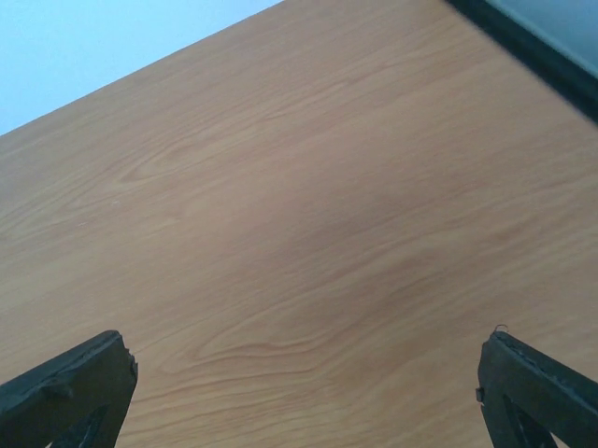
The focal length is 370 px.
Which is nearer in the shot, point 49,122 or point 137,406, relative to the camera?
point 137,406

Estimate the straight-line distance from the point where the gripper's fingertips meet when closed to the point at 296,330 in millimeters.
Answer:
130

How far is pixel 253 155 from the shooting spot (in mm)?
313

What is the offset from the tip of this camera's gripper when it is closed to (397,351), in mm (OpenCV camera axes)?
(52, 36, 104)

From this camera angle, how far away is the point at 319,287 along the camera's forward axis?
23.2 centimetres

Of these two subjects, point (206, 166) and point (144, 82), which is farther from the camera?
point (144, 82)

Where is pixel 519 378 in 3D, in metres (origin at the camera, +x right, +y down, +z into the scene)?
(0.045, 0.032, 0.074)

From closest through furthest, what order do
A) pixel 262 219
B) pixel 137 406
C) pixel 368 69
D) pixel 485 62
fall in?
pixel 137 406, pixel 262 219, pixel 485 62, pixel 368 69

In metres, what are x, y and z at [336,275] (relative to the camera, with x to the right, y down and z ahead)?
(0.024, 0.033, 0.233)

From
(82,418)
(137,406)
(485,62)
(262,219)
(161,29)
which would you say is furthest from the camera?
(161,29)

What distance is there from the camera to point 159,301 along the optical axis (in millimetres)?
261

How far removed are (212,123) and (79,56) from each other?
0.224 metres

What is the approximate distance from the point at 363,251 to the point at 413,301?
4.4 centimetres

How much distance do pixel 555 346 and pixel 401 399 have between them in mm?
80

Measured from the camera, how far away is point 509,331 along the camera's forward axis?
7.41 inches

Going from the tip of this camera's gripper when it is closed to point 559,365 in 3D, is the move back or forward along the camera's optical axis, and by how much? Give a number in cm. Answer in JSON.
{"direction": "back", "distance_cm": 2.5}

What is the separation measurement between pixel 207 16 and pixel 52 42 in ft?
0.590

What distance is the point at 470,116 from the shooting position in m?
0.269

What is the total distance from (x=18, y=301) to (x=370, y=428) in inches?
11.77

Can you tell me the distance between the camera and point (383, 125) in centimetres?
28.8

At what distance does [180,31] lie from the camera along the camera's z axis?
444mm

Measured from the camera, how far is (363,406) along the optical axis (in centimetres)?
19.0

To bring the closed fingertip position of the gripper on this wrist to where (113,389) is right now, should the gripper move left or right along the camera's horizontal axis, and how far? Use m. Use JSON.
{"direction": "left", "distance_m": 0.044}

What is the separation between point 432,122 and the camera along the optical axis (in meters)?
0.276

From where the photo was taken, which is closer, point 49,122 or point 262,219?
point 262,219

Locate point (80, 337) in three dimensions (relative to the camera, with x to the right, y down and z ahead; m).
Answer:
(-0.160, 0.083, 0.265)

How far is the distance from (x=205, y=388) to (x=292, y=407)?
5.7cm
